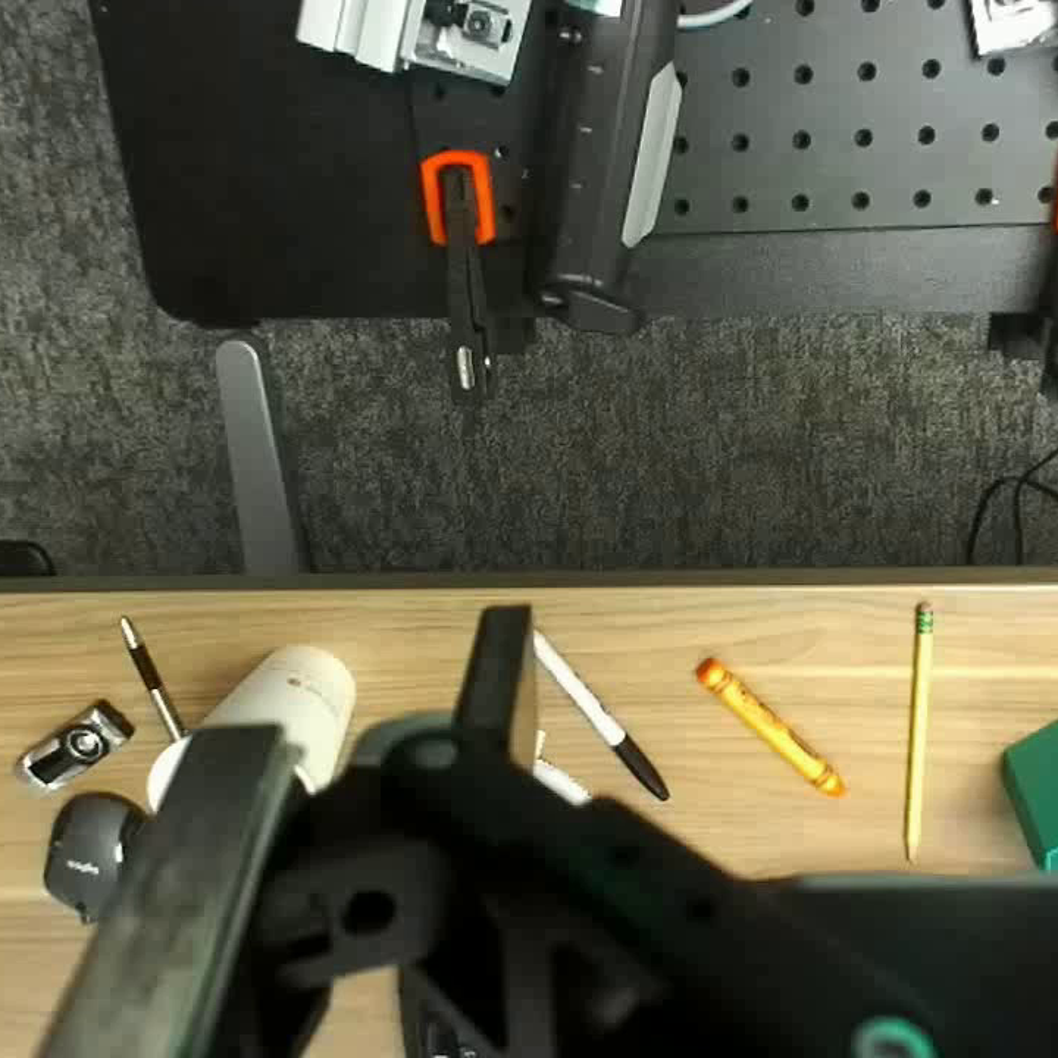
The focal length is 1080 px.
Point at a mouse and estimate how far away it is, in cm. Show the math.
Pixel: (100, 820)
Endpoints: (64, 905), (110, 795)
Span in the image = √((110 - 64)² + (905 - 795)²) = 119 px
Real span ≈ 7.3 cm
Depth = focal length × real span / span in the image = 1080 × 7.3 / 119 = 66.3 cm
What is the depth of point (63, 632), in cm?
63.5
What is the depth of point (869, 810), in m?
0.636
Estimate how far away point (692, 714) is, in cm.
62.0
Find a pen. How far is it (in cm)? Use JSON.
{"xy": [589, 707], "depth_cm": 61.2}
